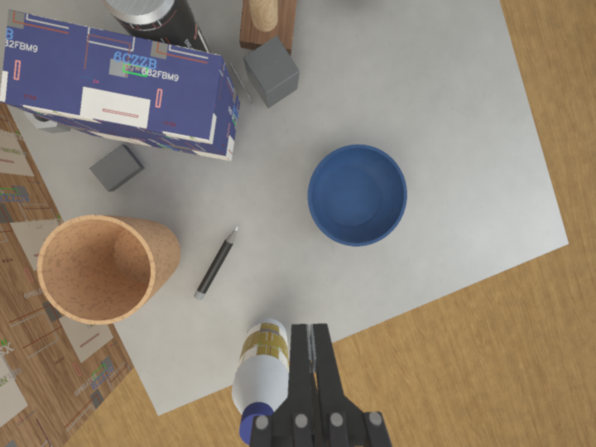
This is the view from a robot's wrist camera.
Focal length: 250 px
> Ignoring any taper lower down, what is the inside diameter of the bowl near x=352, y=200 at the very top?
121 mm
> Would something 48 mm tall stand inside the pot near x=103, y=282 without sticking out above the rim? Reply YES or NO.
YES
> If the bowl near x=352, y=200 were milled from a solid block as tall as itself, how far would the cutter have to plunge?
30 mm
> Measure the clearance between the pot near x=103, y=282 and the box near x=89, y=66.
87 mm
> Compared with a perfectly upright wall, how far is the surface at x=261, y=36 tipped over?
89°
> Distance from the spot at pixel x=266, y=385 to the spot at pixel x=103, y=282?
234 mm
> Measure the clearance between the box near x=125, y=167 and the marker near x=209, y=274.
141 mm
